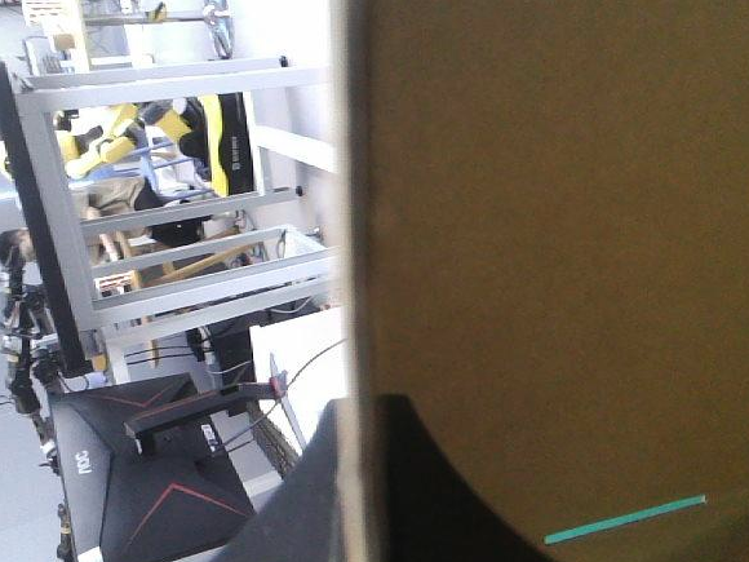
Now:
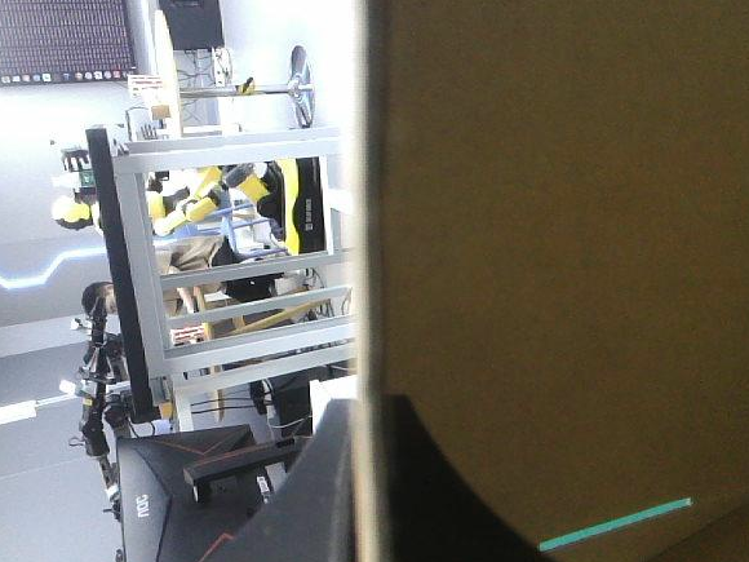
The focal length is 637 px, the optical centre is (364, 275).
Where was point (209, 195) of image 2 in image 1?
[126, 134]
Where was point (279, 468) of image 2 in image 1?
[224, 415]
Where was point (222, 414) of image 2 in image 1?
[159, 363]
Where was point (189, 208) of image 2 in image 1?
[104, 148]
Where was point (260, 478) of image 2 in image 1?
[204, 426]
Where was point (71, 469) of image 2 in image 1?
[1, 427]
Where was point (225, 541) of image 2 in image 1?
[173, 491]
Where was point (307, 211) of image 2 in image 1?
[234, 149]
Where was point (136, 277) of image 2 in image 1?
[53, 226]
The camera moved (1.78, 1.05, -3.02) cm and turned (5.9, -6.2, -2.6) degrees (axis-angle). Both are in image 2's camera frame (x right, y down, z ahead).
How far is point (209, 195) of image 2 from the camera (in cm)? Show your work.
Same point in image 1: (126, 134)
Lens distortion: small
Without the rotation = (126, 134) rotated by (-5.9, 6.2, 2.6) degrees = (210, 196)
Disparity in x = 210 - 209 = 1 px, too small to triangulate
Depth by eye ≈ 273.5 cm
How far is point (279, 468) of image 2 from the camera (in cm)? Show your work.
Same point in image 1: (224, 415)
Lens distortion: small
Without the rotation = (224, 415) rotated by (-5.9, 6.2, 2.6) degrees = (284, 477)
Disparity in y = 477 - 468 = 9 px, too small to triangulate
Depth by eye ≈ 152.2 cm
